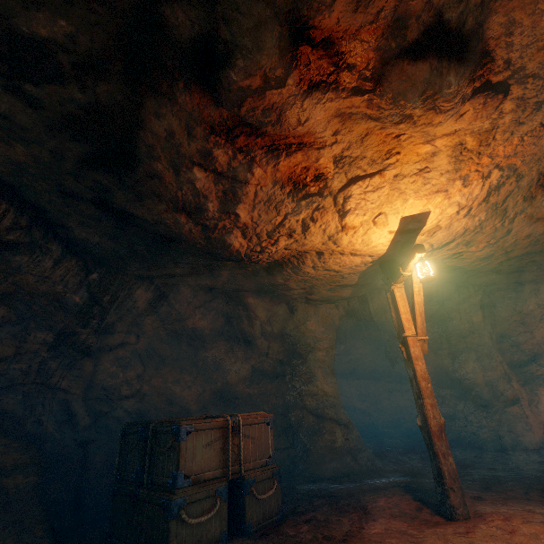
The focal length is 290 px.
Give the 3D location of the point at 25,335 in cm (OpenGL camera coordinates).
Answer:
(-524, -136, -618)

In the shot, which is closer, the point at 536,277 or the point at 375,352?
the point at 536,277

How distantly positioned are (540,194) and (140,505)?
8.94 m

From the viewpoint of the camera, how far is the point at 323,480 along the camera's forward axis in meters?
7.41

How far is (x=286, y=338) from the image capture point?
9797mm

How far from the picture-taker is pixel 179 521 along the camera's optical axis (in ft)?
12.7

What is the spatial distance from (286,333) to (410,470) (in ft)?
16.9

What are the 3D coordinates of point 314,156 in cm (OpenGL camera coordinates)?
(60, 162, -405)

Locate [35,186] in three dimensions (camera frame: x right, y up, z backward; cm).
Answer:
(-367, 132, -454)

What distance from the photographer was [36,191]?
4.64 m

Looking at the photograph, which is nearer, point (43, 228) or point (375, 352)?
point (43, 228)

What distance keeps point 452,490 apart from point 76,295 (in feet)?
26.2

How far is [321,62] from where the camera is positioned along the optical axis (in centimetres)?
283

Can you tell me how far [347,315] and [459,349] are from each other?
4432 millimetres

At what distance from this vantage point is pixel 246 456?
494 centimetres

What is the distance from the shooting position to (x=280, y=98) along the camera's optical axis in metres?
2.94

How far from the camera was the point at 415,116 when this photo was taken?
10.5ft

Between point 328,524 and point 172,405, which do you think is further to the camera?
point 172,405

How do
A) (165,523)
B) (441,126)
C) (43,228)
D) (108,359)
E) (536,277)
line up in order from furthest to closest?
(536,277) → (108,359) → (43,228) → (165,523) → (441,126)

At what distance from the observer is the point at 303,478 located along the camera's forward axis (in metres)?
7.69

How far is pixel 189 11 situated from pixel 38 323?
6.70m

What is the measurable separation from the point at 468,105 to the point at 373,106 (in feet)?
4.26

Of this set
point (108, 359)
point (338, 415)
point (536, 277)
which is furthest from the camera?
point (536, 277)
